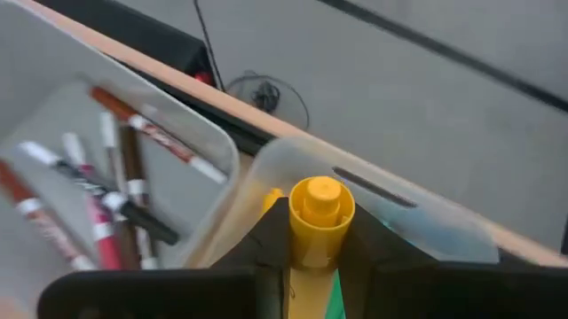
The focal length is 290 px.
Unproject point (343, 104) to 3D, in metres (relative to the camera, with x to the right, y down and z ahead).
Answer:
(0.259, -0.239, 1.201)

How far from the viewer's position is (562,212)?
1.146m

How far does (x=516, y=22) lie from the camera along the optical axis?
1.385m

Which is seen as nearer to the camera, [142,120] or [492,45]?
[142,120]

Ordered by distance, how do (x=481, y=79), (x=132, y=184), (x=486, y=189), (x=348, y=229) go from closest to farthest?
(x=348, y=229) → (x=132, y=184) → (x=486, y=189) → (x=481, y=79)

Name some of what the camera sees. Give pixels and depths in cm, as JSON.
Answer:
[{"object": "yellow marker", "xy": [320, 213], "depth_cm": 7.7}]

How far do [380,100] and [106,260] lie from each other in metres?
1.196

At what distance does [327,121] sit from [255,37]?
49.5 cm

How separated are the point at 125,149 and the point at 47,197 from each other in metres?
0.068

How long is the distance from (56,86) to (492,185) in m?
1.399

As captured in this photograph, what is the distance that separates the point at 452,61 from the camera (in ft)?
4.256

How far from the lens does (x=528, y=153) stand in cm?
120.6

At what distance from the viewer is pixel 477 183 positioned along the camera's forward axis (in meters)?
1.154

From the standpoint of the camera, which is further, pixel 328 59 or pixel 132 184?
pixel 328 59

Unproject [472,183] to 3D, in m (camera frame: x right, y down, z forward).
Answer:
(0.770, 0.091, 1.152)

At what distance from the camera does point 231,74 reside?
1206 millimetres

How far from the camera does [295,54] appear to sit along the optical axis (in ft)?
4.094

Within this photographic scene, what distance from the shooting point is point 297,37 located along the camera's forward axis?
1.271m
